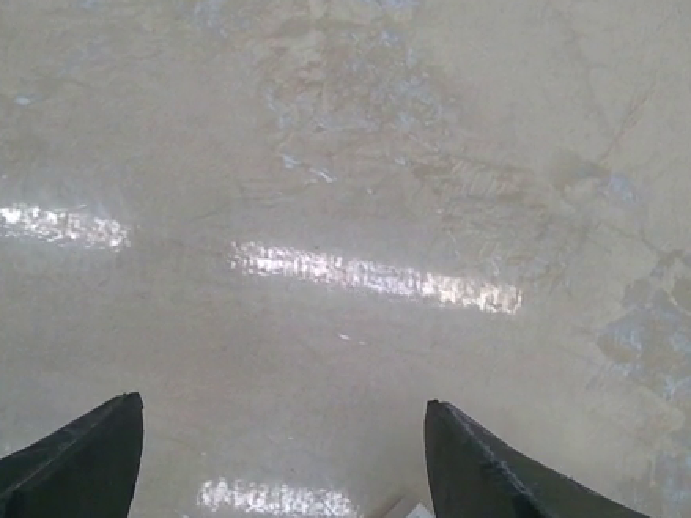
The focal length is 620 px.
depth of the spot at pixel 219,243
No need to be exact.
27cm
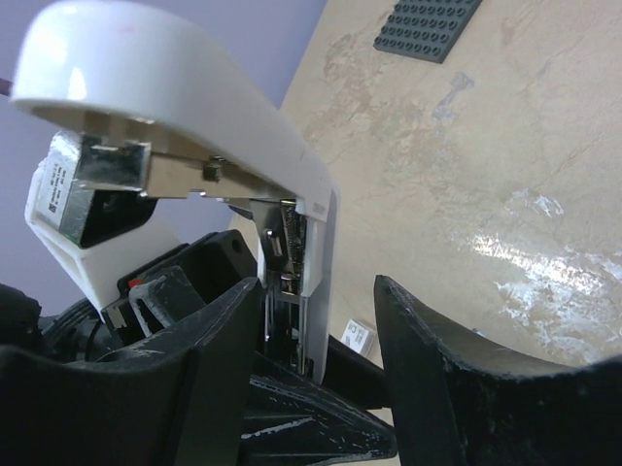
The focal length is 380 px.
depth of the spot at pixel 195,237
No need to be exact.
69cm
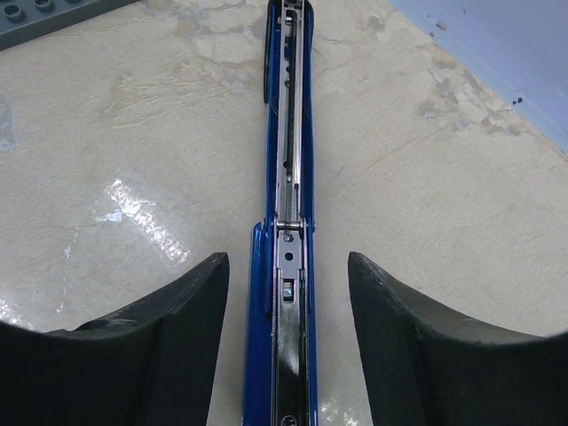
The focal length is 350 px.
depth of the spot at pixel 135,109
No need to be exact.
20cm
